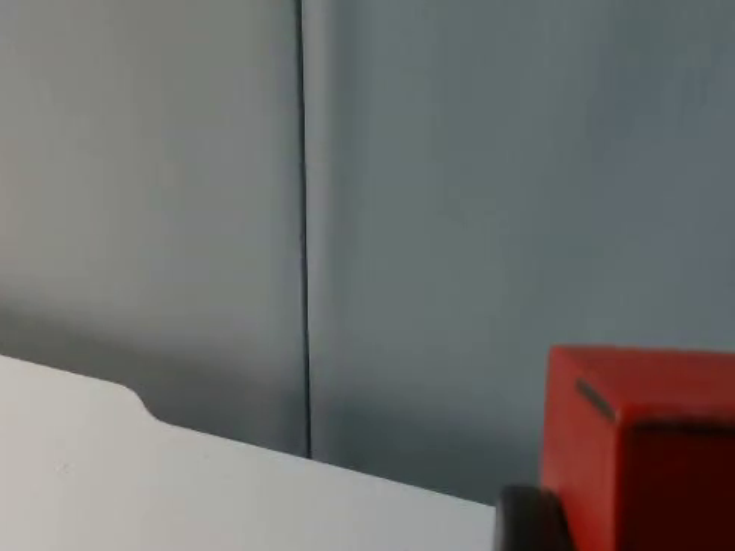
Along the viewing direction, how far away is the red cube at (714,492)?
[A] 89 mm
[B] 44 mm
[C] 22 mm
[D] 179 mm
[A] 89 mm
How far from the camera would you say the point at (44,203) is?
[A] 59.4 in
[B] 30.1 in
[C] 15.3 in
[B] 30.1 in
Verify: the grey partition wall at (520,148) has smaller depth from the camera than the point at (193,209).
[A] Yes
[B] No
[A] Yes
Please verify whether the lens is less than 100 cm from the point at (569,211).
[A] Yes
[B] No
[A] Yes
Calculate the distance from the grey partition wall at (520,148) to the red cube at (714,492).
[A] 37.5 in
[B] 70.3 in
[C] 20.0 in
[C] 20.0 in
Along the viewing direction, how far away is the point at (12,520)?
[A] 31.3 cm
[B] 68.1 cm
[B] 68.1 cm
